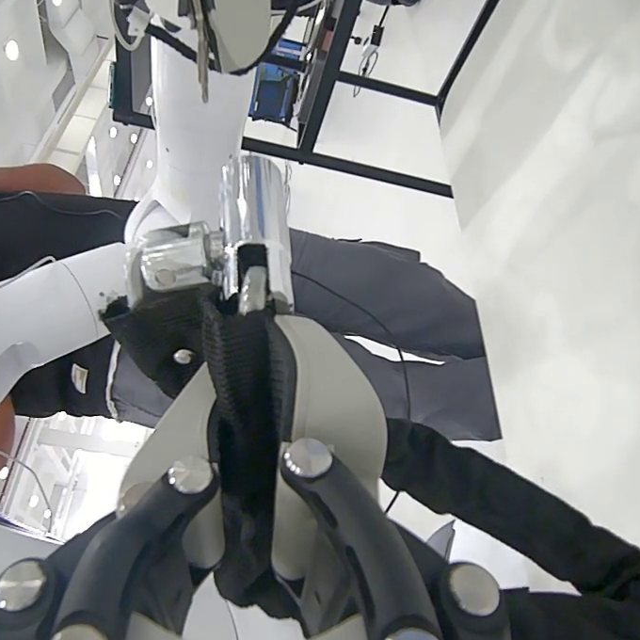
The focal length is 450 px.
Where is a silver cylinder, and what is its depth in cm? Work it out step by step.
Pixel: (254, 184)
Opposite edges: (225, 234), (288, 232)
Size in the image = √((288 − 225)² + (234 − 232)²) = 63 px
True size ≈ 1.7 cm
Depth = focal length × true size ÷ size in the image = 450 × 1.7 ÷ 63 = 12.1 cm
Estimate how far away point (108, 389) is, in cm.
72.5
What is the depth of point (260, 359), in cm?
10.8
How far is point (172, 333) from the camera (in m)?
0.123
